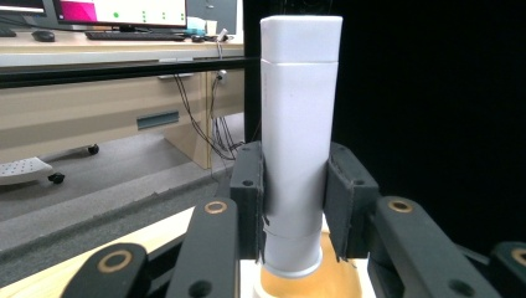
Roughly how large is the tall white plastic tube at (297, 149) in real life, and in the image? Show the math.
Real span ≈ 8.9 cm
Endpoints: (295, 277), (301, 17)
Span in pixels = √((301 − 295)² + (277 − 17)²) = 260 px
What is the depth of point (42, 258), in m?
1.028
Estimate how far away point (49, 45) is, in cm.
96.6
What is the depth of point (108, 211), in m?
1.272
